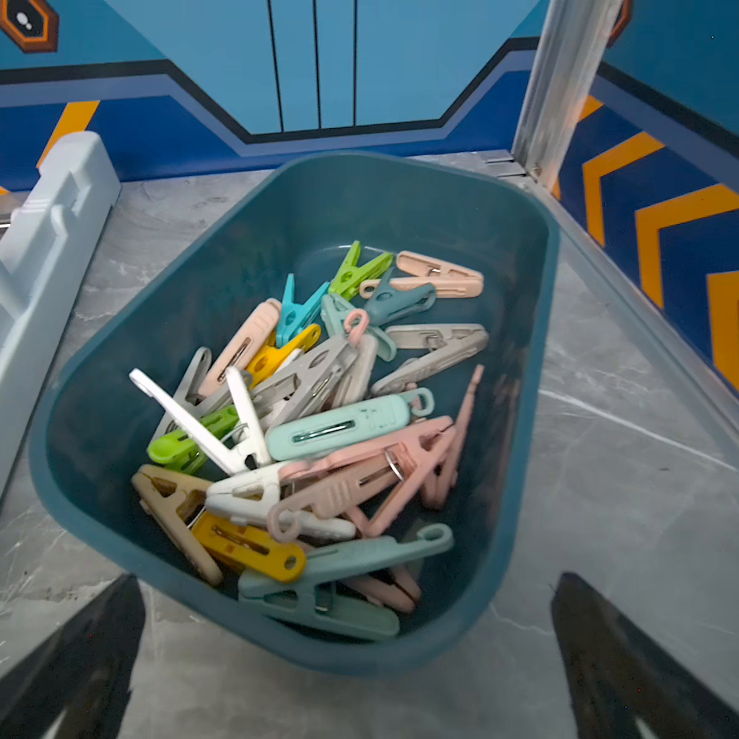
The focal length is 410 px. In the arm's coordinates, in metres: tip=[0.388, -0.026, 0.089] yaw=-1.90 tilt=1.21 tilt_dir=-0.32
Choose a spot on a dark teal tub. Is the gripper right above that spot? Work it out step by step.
Dark teal tub: at (329, 201)
Going straight down, the gripper lands at: (351, 663)
Gap right in the image: about -0.016 m
Gap up in the image: about 0.243 m
Image right, in the arm's axes = (cos(yaw), sin(yaw)) = (cos(-1.90), sin(-1.90)) = (-0.323, -0.946)
Image up, in the arm's axes = (-sin(yaw), cos(yaw)) = (0.946, -0.323)
Move = gap right * image right + gap up * image up = -0.016 * (-0.323, -0.946) + 0.243 * (0.946, -0.323) = (0.235, -0.063) m
Goal = tip + move = (0.388, -0.026) + (0.235, -0.063) = (0.623, -0.089) m
Distance to move = sqrt(0.235^2 + (-0.063)^2) = 0.243 m
Lined up (within 0.02 m)? 0.243 >= 0.02, so no
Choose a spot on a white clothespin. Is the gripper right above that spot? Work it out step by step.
White clothespin: at (250, 437)
Going straight down, the gripper lands at: (351, 663)
Gap right in the image: about -0.044 m
Gap up in the image: about 0.072 m
Image right, in the arm's axes = (cos(yaw), sin(yaw)) = (cos(-1.90), sin(-1.90)) = (-0.323, -0.946)
Image up, in the arm's axes = (-sin(yaw), cos(yaw)) = (0.946, -0.323)
Move = gap right * image right + gap up * image up = -0.044 * (-0.323, -0.946) + 0.072 * (0.946, -0.323) = (0.082, 0.018) m
Goal = tip + move = (0.388, -0.026) + (0.082, 0.018) = (0.470, -0.008) m
Distance to move = sqrt(0.082^2 + 0.018^2) = 0.084 m
Lined up (within 0.02 m)? 0.084 >= 0.02, so no
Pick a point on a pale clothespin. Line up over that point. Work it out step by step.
Pale clothespin: at (452, 342)
Going straight down, the gripper lands at: (351, 663)
Gap right in the image: about 0.057 m
Gap up in the image: about 0.138 m
Image right, in the arm's axes = (cos(yaw), sin(yaw)) = (cos(-1.90), sin(-1.90)) = (-0.323, -0.946)
Image up, in the arm's axes = (-sin(yaw), cos(yaw)) = (0.946, -0.323)
Move = gap right * image right + gap up * image up = 0.057 * (-0.323, -0.946) + 0.138 * (0.946, -0.323) = (0.112, -0.098) m
Goal = tip + move = (0.388, -0.026) + (0.112, -0.098) = (0.500, -0.124) m
Distance to move = sqrt(0.112^2 + (-0.098)^2) = 0.149 m
Lined up to begin with (within 0.02 m)? 0.149 >= 0.02, so no
